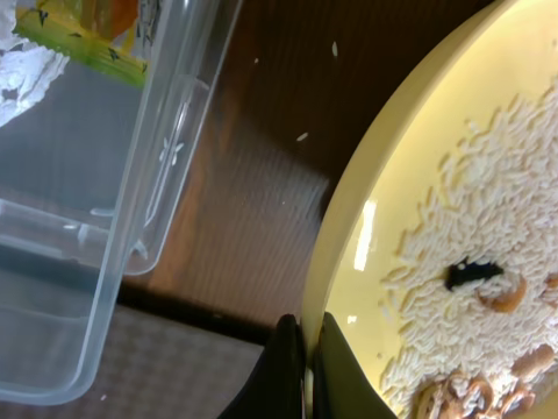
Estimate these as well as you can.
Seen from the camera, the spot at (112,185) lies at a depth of 21.3cm.
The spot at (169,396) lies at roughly 30.5cm from the camera.
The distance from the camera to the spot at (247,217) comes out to 22.6cm.
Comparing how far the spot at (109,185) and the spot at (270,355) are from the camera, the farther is the spot at (109,185).
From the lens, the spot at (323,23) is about 17.5cm away.
